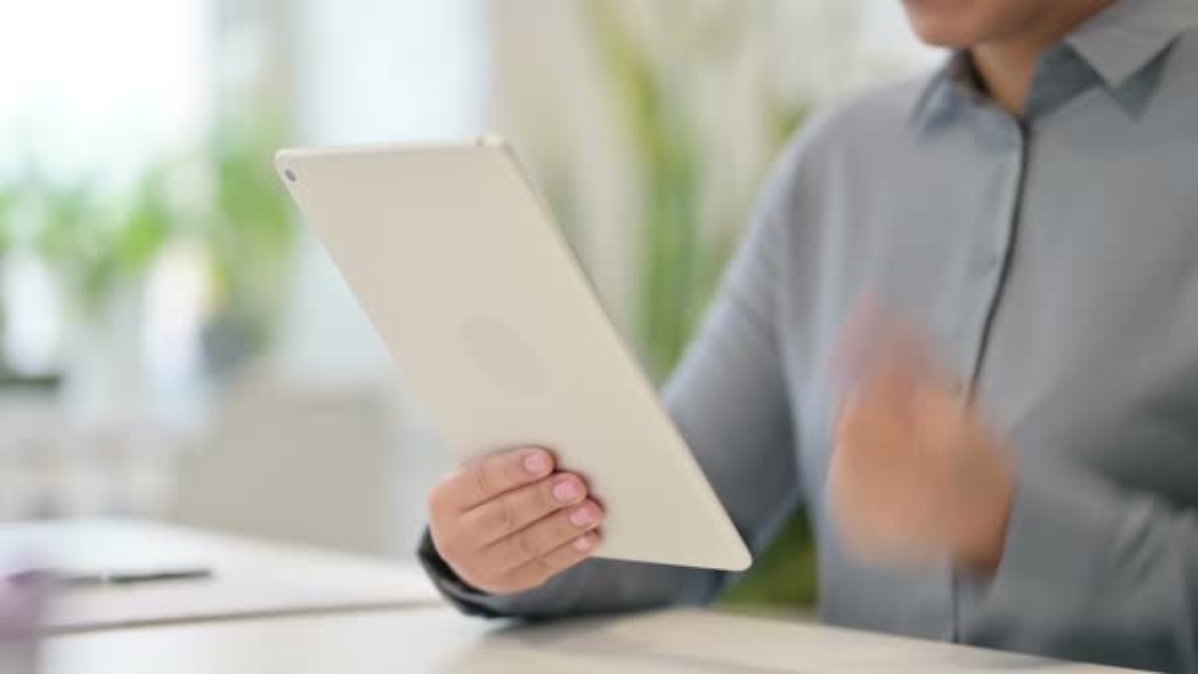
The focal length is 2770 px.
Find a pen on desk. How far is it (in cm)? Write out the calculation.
Location: (130, 577)
Opposite edges: (53, 579), (212, 573)
Span in the image = sqrt((212 - 53)^2 + (579 - 573)^2) = 159 px
Real span ≈ 10.0 cm
Distance = focal length * real span / span in the image = 2770 * 10.0 / 159 = 174.2 cm
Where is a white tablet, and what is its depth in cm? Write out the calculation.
Location: (508, 333)
Opposite edges: (342, 151), (727, 569)
Span in the image = sqrt((727 - 342)^2 + (569 - 151)^2) = 568 px
Real span ≈ 28.4 cm
Distance = focal length * real span / span in the image = 2770 * 28.4 / 568 = 138.5 cm
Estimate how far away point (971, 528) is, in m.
1.420
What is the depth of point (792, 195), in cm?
178.6
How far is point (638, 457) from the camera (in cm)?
137.2
